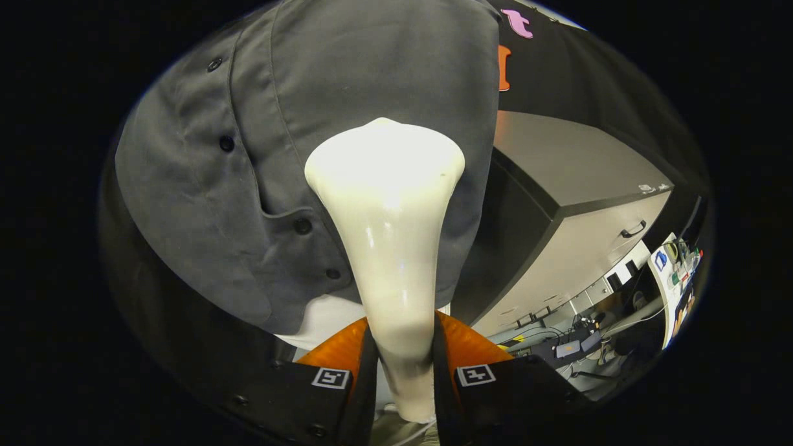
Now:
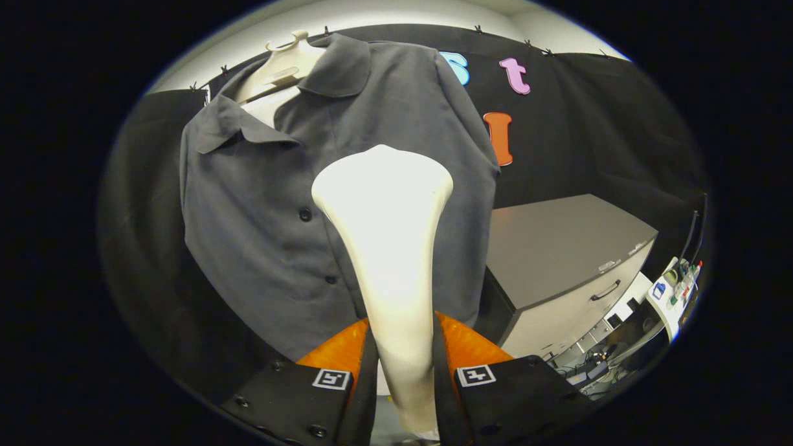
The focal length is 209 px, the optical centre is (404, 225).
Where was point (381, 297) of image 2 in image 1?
moved
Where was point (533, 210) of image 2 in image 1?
[536, 121]
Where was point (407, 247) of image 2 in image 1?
moved
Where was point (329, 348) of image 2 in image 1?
on the gripper
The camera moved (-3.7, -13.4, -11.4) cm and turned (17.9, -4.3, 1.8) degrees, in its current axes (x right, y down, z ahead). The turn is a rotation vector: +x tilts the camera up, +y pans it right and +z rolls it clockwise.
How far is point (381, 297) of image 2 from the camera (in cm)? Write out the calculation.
In image 1: it moved, so can't triangulate
Depth ≈ 10.7 cm
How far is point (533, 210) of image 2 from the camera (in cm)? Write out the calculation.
In image 1: (536, 121)
Lens distortion: too large to triangulate
Depth ≈ 54.8 cm
